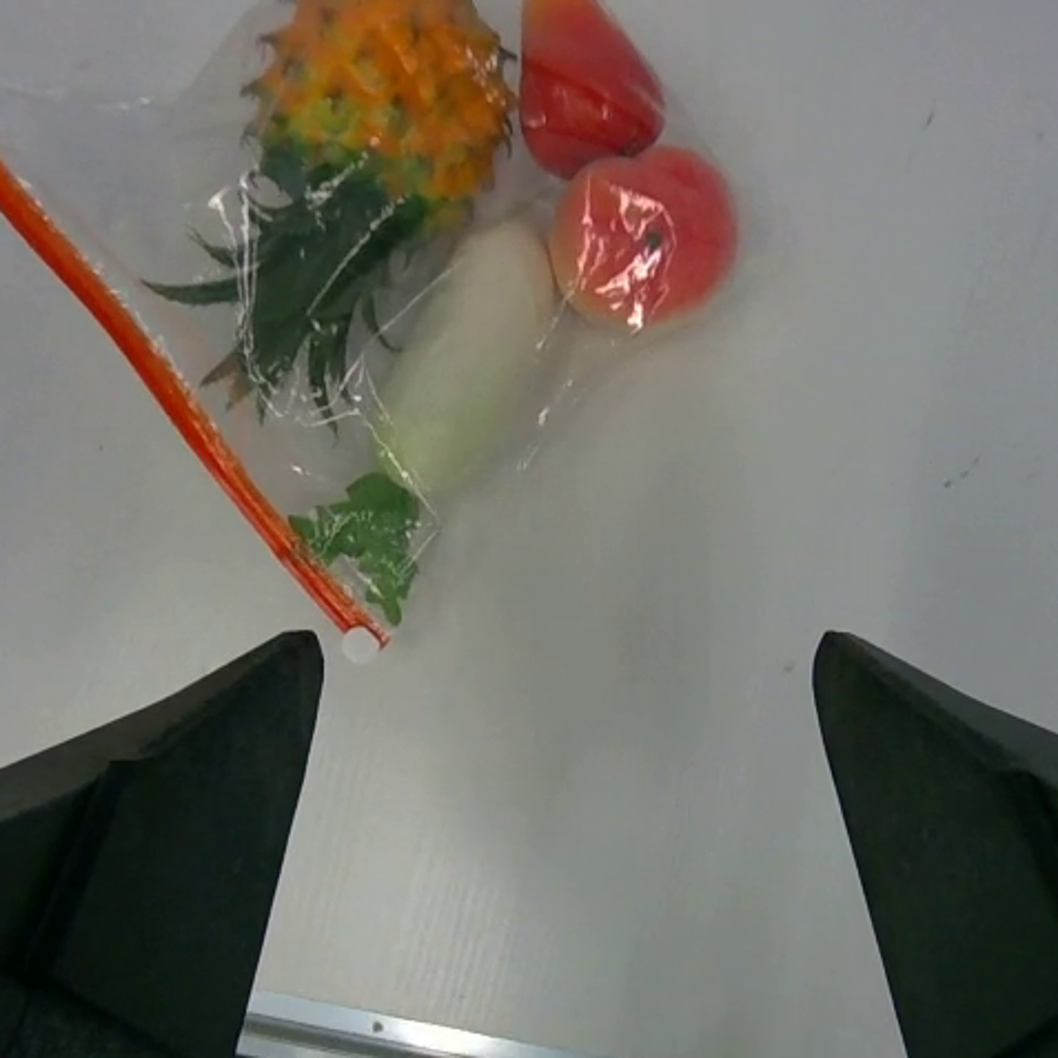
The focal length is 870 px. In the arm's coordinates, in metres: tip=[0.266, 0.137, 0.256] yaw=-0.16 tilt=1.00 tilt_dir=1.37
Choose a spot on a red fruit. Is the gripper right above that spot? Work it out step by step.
Red fruit: at (593, 98)
Spot straight below the gripper: (537, 656)
Gap right in the picture ≈ 0.022 m
Gap up in the picture ≈ 0.221 m
Picture right, in the arm's axes = (cos(yaw), sin(yaw)) = (cos(-0.16), sin(-0.16)) = (0.987, -0.159)
Picture up, in the arm's axes = (-sin(yaw), cos(yaw)) = (0.159, 0.987)
Move = gap right × picture right + gap up × picture up = 0.022 × (0.987, -0.159) + 0.221 × (0.159, 0.987) = (0.057, 0.215) m
Target = tip + move = (0.266, 0.137) + (0.057, 0.215) = (0.323, 0.352) m
Length of the move = √(0.057² + 0.215²) = 0.222 m
Lined up (within 0.02 m)? 0.222 ≥ 0.02, so no
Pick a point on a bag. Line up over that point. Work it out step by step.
Bag: at (367, 253)
Spot straight below the gripper: (537, 656)
Gap right in the picture ≈ -0.068 m
Gap up in the picture ≈ 0.159 m
Picture right, in the arm's axes = (cos(yaw), sin(yaw)) = (cos(-0.16), sin(-0.16)) = (0.987, -0.159)
Picture up, in the arm's axes = (-sin(yaw), cos(yaw)) = (0.159, 0.987)
Move = gap right × picture right + gap up × picture up = -0.068 × (0.987, -0.159) + 0.159 × (0.159, 0.987) = (-0.042, 0.168) m
Target = tip + move = (0.266, 0.137) + (-0.042, 0.168) = (0.224, 0.305) m
Length of the move = √((-0.042)² + 0.168²) = 0.173 m
Lined up before the move (within 0.02 m)? 0.173 ≥ 0.02, so no
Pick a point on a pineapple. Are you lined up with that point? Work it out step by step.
Pineapple: at (380, 127)
Spot straight below the gripper: (537, 656)
Gap right in the picture ≈ -0.060 m
Gap up in the picture ≈ 0.199 m
Picture right, in the arm's axes = (cos(yaw), sin(yaw)) = (cos(-0.16), sin(-0.16)) = (0.987, -0.159)
Picture up, in the arm's axes = (-sin(yaw), cos(yaw)) = (0.159, 0.987)
Move = gap right × picture right + gap up × picture up = -0.060 × (0.987, -0.159) + 0.199 × (0.159, 0.987) = (-0.028, 0.206) m
Target = tip + move = (0.266, 0.137) + (-0.028, 0.206) = (0.238, 0.343) m
Length of the move = √((-0.028)² + 0.206²) = 0.208 m
Lined up (within 0.02 m)? 0.208 ≥ 0.02, so no
